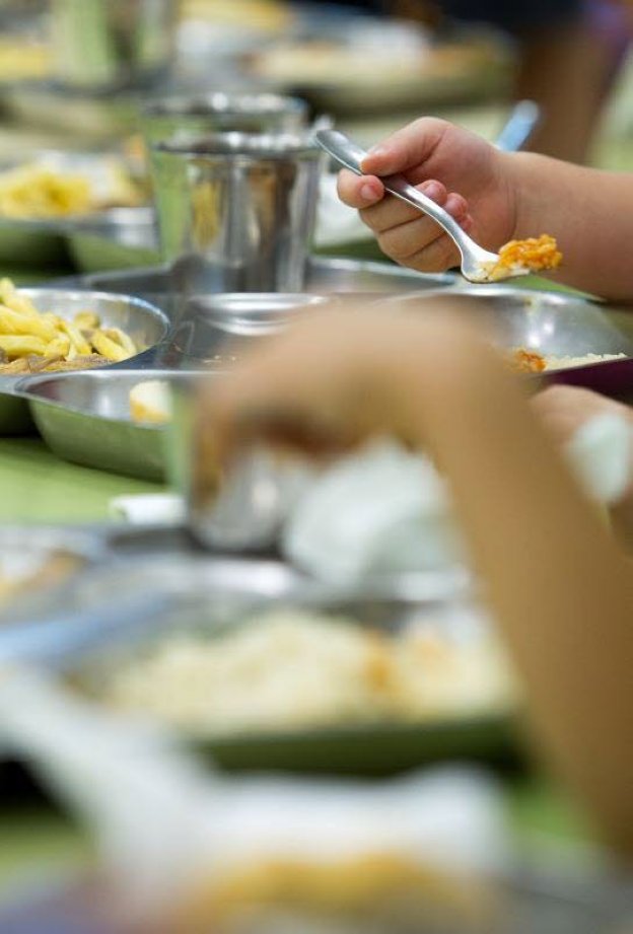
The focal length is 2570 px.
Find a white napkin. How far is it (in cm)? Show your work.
Position in the image: (373, 518)
Edges: (282, 536), (448, 504)
Size in the image = √((448 - 282)² + (536 - 504)²) = 169 px
Actual size ≈ 9.0 cm
Distance from the camera = focal length × actual size / size in the image = 2570 × 9.0 / 169 = 136.9 cm
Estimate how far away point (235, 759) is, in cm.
119.8
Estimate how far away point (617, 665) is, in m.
1.209
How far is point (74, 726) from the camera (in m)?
1.111
